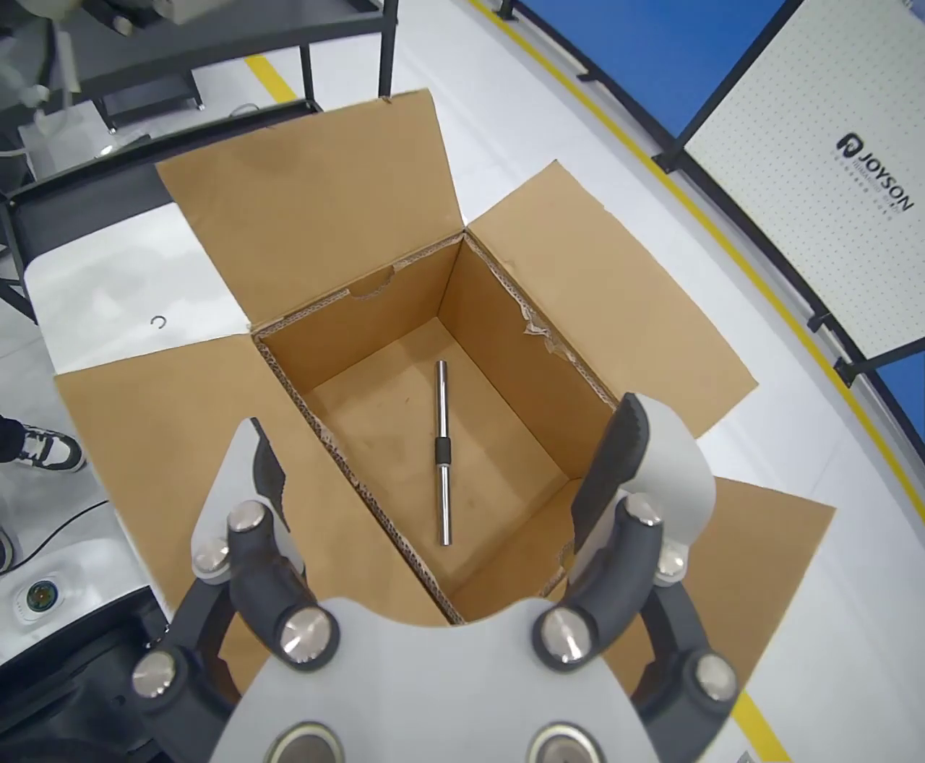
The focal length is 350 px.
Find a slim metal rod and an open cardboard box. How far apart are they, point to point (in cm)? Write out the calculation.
Slim metal rod: at (442, 499), depth: about 39.9 cm
Open cardboard box: at (498, 339), depth: about 40.8 cm
Gap across the image: about 19.3 cm
Depth gap = 40.8 - 39.9 = 0.9 cm
Total distance = sqrt(gap across the image^2 + depth gap^2) = sqrt(19.3^2 + 0.9^2) = 19.3 cm
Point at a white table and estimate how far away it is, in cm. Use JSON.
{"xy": [109, 289], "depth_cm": 42.1}
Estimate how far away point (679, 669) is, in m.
0.065
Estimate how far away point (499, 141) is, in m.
1.582
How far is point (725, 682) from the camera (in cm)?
6.2
